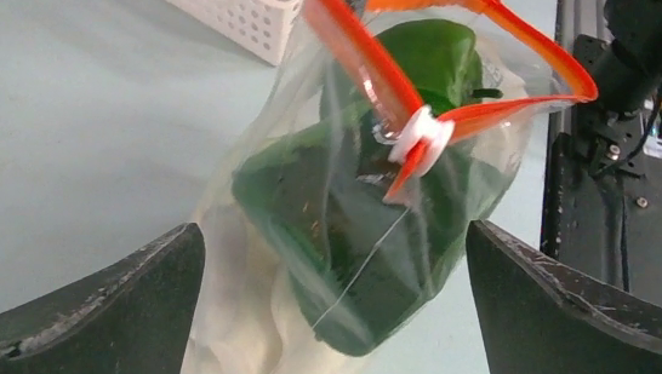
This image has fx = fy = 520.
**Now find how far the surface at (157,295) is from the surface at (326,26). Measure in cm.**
9.4 cm

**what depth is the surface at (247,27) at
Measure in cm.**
48.8 cm

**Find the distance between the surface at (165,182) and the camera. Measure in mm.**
421 mm

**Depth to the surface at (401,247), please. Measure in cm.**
14.1 cm

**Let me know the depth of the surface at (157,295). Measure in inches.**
4.4 in

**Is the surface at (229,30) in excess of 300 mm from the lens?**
yes

